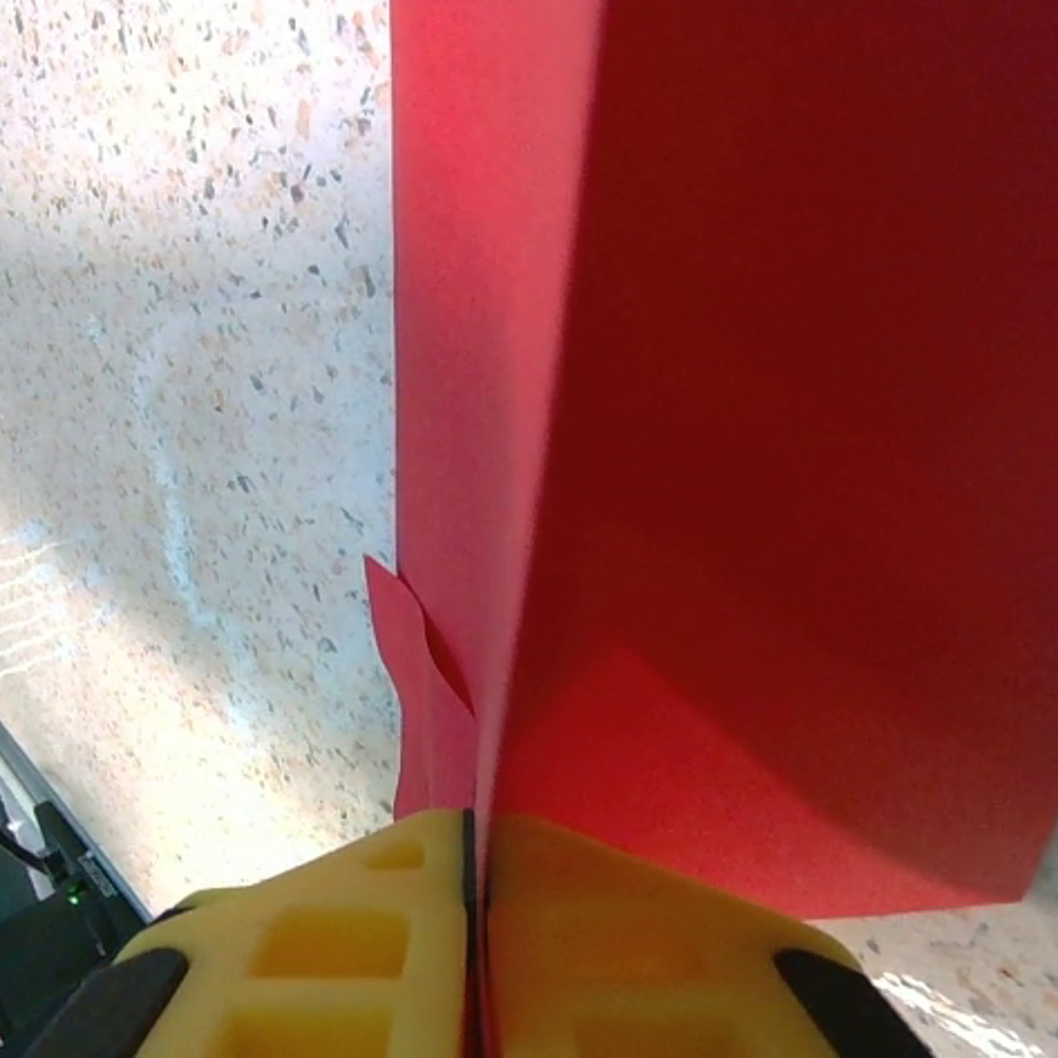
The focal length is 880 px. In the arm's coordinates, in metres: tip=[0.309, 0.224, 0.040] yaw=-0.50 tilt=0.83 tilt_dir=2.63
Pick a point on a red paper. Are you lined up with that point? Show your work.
Red paper: at (786, 296)
Where the gripper would land, going straight down: (588, 776)
Offset right in the picture ~ 0.014 m
Offset up in the picture ~ 0.056 m
Picture right, in the arm's axes = (cos(yaw), sin(yaw)) = (cos(-0.50), sin(-0.50)) = (0.878, -0.479)
Picture up, in the arm's axes = (-sin(yaw), cos(yaw)) = (0.479, 0.878)
Move = offset right * picture right + offset up * picture up = 0.014 * (0.878, -0.479) + 0.056 * (0.479, 0.878) = (0.039, 0.042) m
New position = tip + move = (0.309, 0.224) + (0.039, 0.042) = (0.348, 0.266) m
Length of the move = sqrt(0.039**2 + 0.042**2) = 0.057 m
Lined up (within 0.02 m)? 0.057 >= 0.02, so no
